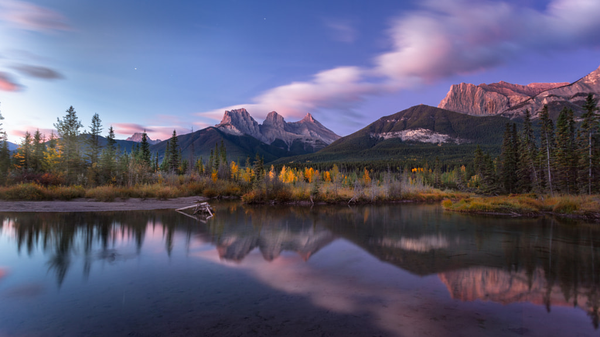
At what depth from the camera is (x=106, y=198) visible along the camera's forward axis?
28.4 meters

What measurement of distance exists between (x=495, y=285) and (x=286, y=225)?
13264mm

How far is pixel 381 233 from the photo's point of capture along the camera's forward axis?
1714 centimetres

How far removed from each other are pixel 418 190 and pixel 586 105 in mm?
28456

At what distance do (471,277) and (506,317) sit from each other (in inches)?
115

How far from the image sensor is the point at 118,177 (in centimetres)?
3525

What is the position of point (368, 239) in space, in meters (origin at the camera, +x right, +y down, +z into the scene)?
(3.87, 4.00, 15.62)

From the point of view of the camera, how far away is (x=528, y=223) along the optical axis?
2114 cm

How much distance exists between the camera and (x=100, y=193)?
93.5ft

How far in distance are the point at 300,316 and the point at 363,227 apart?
14.3m

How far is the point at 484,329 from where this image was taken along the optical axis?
5.77 metres

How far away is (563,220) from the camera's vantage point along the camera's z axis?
22609mm

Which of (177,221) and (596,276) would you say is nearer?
(596,276)

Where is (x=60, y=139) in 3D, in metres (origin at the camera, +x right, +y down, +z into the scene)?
(-31.54, -3.81, 36.22)

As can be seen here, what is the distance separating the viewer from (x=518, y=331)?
571 centimetres

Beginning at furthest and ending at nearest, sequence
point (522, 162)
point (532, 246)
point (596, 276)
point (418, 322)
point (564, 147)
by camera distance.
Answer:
point (522, 162), point (564, 147), point (532, 246), point (596, 276), point (418, 322)

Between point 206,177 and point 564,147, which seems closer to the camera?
point 564,147

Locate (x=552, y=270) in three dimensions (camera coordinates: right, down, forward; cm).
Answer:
(904, 364, 988)

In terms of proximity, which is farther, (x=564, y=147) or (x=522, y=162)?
(x=522, y=162)

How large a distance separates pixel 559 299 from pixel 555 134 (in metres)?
41.0

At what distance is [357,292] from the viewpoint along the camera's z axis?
7762 mm

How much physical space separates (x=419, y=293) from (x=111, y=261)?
10793 mm

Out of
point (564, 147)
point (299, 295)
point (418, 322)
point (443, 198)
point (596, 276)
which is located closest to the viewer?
point (418, 322)
